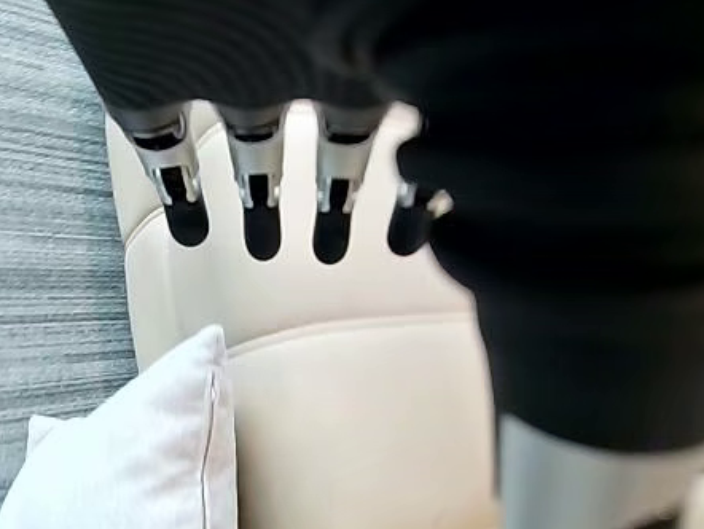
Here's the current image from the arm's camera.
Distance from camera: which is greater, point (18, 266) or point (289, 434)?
point (18, 266)

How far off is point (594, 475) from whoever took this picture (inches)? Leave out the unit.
2.3

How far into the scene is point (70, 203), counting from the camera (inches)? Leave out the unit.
25.1

